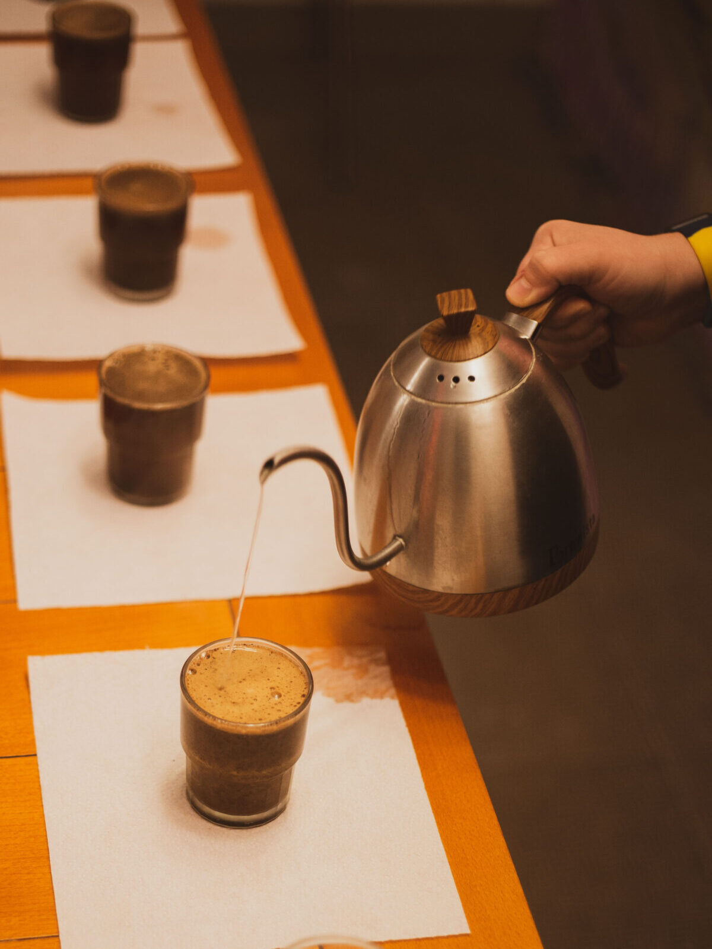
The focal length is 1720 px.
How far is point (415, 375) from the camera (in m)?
1.073
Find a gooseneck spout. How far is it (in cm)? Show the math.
Location: (337, 504)
Opposite edges: (286, 449), (382, 565)
Apparent span = sqrt((382 - 286)^2 + (565 - 449)^2) = 151 px
Actual span: about 9.2 cm
Depth = focal length * actual span / apparent span = 1720 * 9.2 / 151 = 104.8 cm
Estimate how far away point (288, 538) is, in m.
1.262
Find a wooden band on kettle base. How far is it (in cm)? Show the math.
Location: (496, 596)
Opposite edges: (380, 584), (587, 565)
Apparent span = sqrt((587 - 380)^2 + (584 - 565)^2) = 208 px
Actual span: about 13.2 cm
Depth = focal length * actual span / apparent span = 1720 * 13.2 / 208 = 109.2 cm
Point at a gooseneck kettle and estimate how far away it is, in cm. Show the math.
Location: (471, 467)
Opposite edges: (448, 612), (471, 293)
Apparent span = sqrt((471 - 448)^2 + (612 - 293)^2) = 320 px
Actual span: about 20.0 cm
Depth = focal length * actual span / apparent span = 1720 * 20.0 / 320 = 107.5 cm
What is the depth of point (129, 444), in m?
1.234
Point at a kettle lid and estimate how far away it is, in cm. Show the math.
Location: (461, 354)
Opposite edges: (391, 362), (531, 348)
Apparent span = sqrt((531 - 391)^2 + (362 - 348)^2) = 141 px
Actual span: about 8.8 cm
Depth = focal length * actual span / apparent span = 1720 * 8.8 / 141 = 107.3 cm
